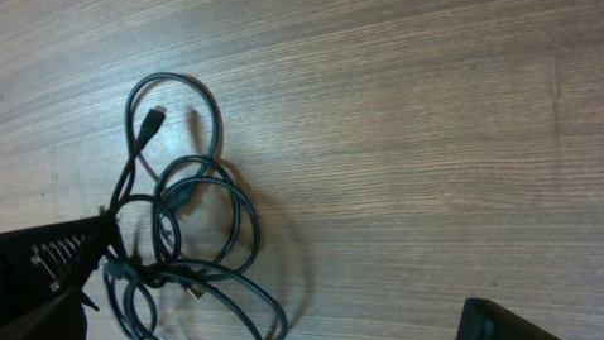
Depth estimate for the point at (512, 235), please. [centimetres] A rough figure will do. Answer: around 30 centimetres
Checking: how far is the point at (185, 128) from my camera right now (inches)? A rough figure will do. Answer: around 15 inches
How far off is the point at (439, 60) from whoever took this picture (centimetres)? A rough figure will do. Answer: around 31 centimetres
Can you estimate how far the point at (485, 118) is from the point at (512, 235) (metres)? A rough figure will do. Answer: around 0.09 metres
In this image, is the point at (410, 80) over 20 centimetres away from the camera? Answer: yes
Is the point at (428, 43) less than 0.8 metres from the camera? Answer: yes
